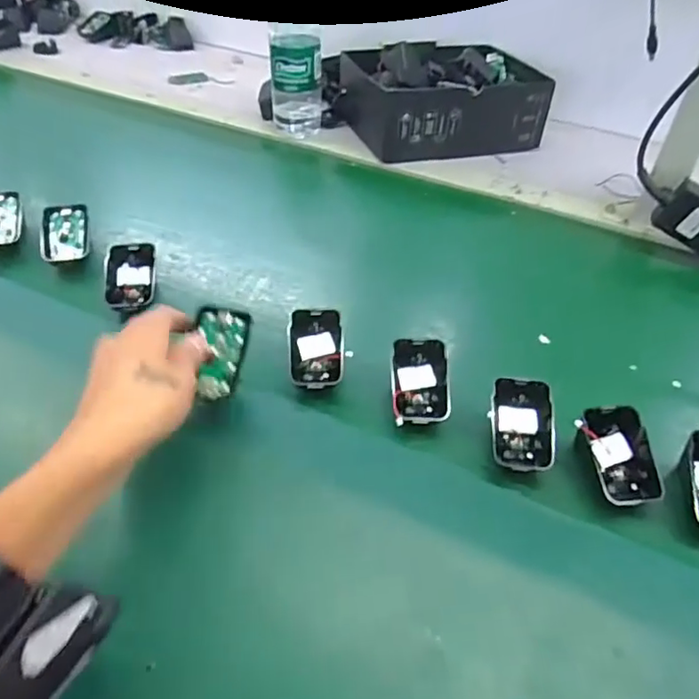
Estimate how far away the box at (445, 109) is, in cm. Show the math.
Edge pixels: (336, 104), (555, 88)
Physical size: about 30.3 cm
Size in pixels = sqrt((555 - 336)^2 + (104 - 88)^2) = 220 px
Focal length: about 570 px
Distance from the camera = focal length * physical size / size in pixels = 570 * 30.3 / 220 = 78.5 cm
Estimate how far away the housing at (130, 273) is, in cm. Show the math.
Edge pixels: (132, 243), (131, 312)
Physical size: about 6.4 cm
Size in pixels = sqrt((132 - 131)^2 + (312 - 243)^2) = 69 px
Distance from the camera = focal length * physical size / size in pixels = 570 * 6.4 / 69 = 52.9 cm
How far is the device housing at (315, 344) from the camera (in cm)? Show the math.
Edge pixels: (315, 309), (315, 389)
Physical size: about 6.6 cm
Size in pixels = 389 - 309 = 80 px
Distance from the camera = focal length * physical size / size in pixels = 570 * 6.6 / 80 = 47.0 cm
